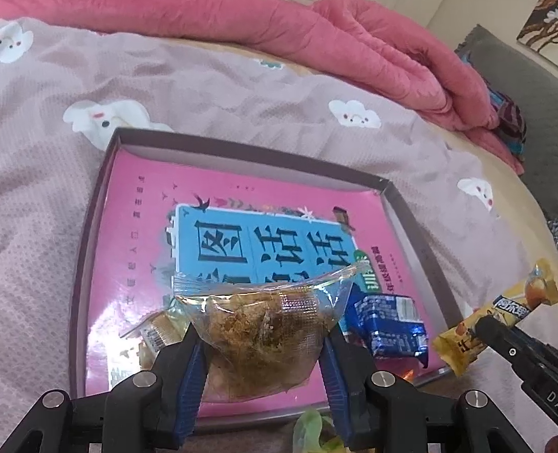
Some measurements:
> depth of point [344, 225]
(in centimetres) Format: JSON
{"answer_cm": 31.3}
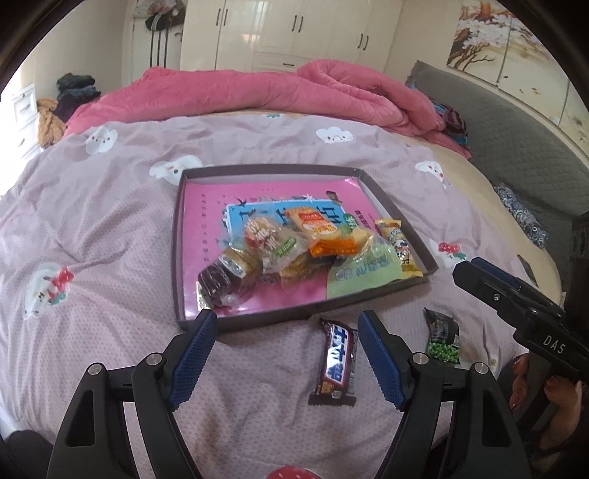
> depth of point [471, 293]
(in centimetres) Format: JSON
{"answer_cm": 11.8}
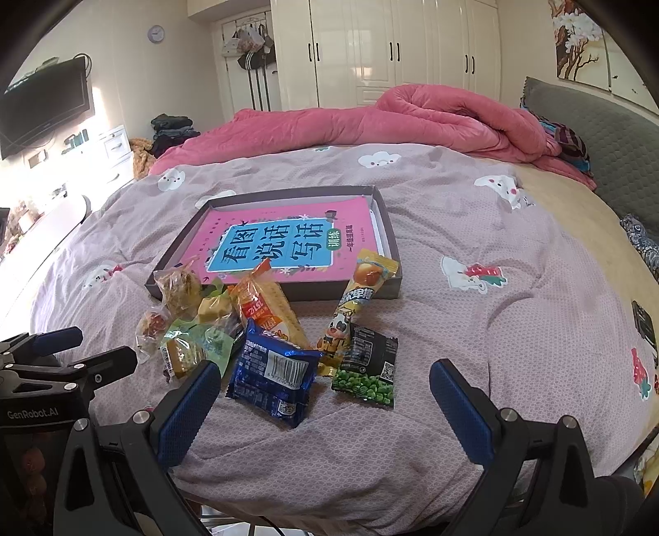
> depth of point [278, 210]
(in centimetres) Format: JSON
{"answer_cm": 40.7}
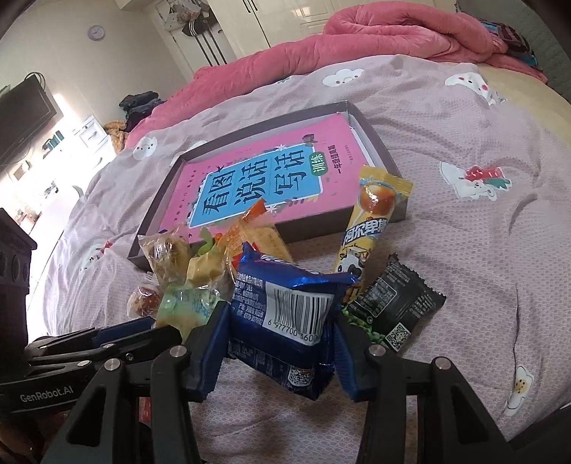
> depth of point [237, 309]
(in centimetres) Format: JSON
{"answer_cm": 10.8}
